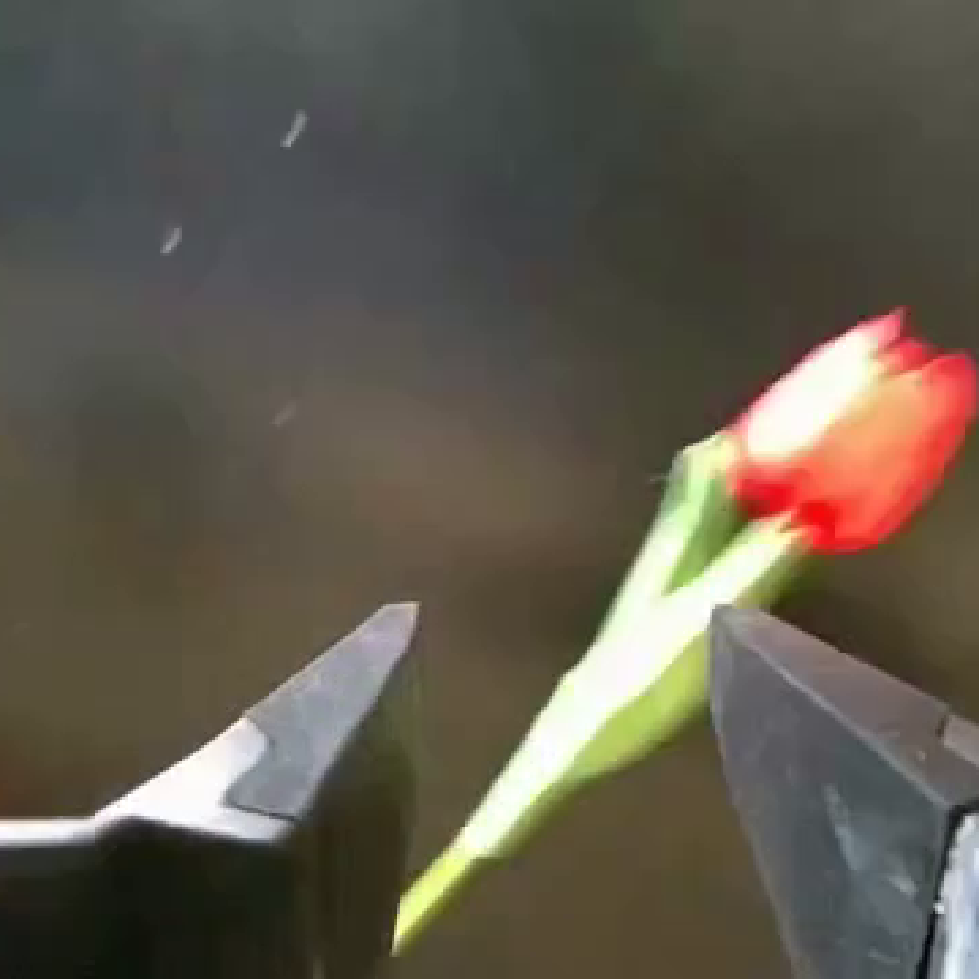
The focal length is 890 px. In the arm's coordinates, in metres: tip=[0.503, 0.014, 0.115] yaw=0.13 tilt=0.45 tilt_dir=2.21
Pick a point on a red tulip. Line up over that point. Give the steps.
Red tulip: pixel (847, 439)
Spot straight below the gripper: (647, 582)
Error right in the picture ≈ 0.044 m
Error up in the picture ≈ 0.033 m
Picture right, in the arm's axes = (cos(yaw), sin(yaw)) = (cos(0.13), sin(0.13)) = (0.992, 0.130)
Picture up, in the arm's axes = (-sin(yaw), cos(yaw)) = (-0.130, 0.992)
Move = error right × picture right + error up × picture up = 0.044 × (0.992, 0.130) + 0.033 × (-0.130, 0.992) = (0.039, 0.038) m
Goal = tip + move = (0.503, 0.014) + (0.039, 0.038) = (0.542, 0.052) m
Length of the move = √(0.039² + 0.038²) = 0.054 m
Already lined up (within 0.02 m)? 0.054 ≥ 0.02, so no
